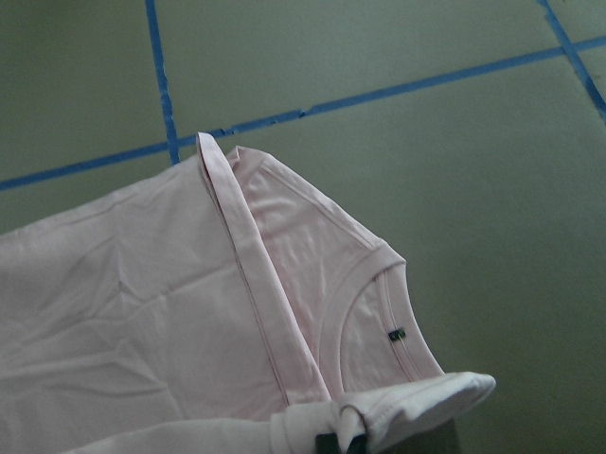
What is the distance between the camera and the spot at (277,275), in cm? 36.3
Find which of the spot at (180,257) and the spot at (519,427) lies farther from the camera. spot at (180,257)
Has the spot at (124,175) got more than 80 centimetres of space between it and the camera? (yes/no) no
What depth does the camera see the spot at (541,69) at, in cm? 41.7
